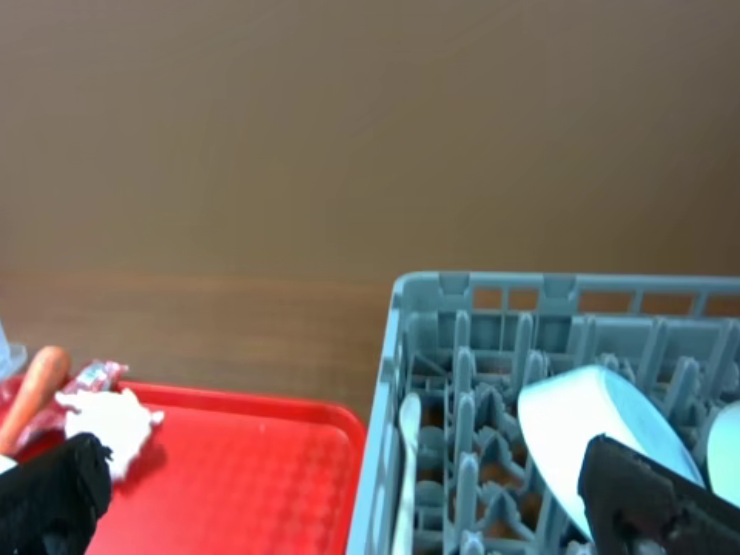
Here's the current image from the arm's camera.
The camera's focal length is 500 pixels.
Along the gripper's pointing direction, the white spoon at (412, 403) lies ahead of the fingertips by 26.2 cm.
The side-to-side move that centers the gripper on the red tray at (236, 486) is 8.9 cm left.
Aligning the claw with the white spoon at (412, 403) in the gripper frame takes 5.5 cm right and 19.7 cm down.
